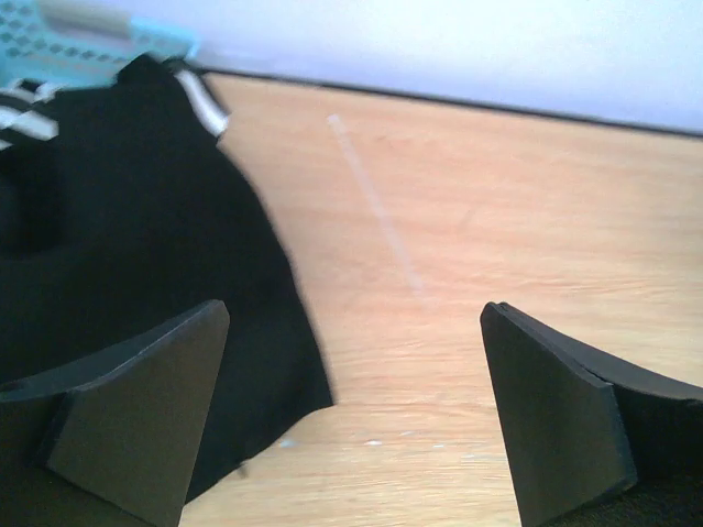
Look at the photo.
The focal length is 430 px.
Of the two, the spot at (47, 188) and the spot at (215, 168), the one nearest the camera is the spot at (47, 188).
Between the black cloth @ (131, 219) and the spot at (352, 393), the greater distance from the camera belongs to the spot at (352, 393).
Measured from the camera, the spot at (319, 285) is 15.3 inches away.
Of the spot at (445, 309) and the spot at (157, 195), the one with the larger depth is the spot at (445, 309).
